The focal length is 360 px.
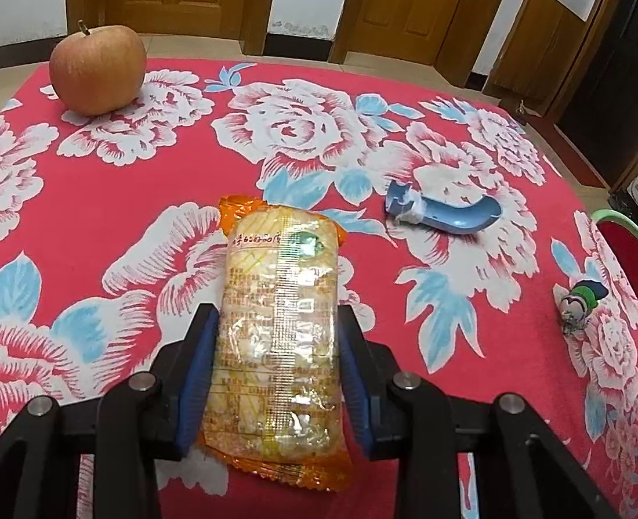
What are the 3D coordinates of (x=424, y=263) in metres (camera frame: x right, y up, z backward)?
(0.059, -0.003, -0.193)

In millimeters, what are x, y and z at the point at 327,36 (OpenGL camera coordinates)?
(68, 1120, -1557)

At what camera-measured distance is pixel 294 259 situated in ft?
0.40

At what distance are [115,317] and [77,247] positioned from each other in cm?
4.4

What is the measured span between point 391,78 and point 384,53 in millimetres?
347

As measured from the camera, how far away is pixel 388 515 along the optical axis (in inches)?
4.35

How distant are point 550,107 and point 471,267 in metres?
2.91

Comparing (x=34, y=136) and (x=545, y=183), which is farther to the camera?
(x=545, y=183)

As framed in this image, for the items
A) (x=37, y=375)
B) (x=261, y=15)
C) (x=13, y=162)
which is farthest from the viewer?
(x=261, y=15)

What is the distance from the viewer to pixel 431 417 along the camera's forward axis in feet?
0.23

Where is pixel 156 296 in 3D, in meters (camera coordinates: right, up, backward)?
(-0.069, -0.017, -0.140)

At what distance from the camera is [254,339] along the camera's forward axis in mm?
108

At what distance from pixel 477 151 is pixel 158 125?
10.66 inches

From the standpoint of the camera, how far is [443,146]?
0.930 feet

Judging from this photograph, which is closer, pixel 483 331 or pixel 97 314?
pixel 97 314

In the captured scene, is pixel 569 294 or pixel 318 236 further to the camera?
pixel 569 294

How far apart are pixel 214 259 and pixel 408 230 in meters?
0.11

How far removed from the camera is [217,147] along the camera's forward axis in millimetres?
208

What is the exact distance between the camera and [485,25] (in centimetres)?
165.1

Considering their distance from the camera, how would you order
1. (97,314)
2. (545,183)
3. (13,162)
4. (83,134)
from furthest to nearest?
(545,183), (83,134), (13,162), (97,314)

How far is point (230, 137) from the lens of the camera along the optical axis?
21.8cm

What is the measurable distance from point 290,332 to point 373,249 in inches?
3.60

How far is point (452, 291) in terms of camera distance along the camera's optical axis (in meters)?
0.19
